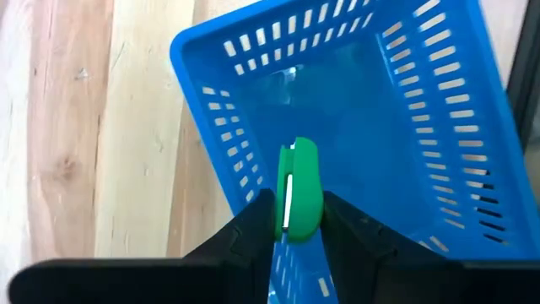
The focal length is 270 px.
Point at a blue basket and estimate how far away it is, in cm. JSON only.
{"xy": [422, 127], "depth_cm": 15.8}
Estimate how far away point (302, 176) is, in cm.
9.4
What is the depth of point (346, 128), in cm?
16.3
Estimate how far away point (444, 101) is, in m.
0.136
